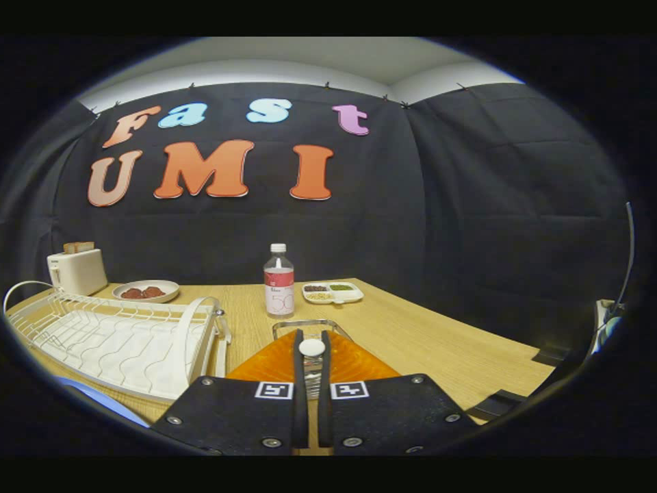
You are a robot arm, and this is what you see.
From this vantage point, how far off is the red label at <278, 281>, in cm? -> 42.4
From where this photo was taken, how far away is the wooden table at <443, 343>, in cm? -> 33.1
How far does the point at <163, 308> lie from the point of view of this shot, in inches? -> 11.5
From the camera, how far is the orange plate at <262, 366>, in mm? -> 88
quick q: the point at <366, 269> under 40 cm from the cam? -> no
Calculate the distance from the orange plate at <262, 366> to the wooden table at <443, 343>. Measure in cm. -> 36.8
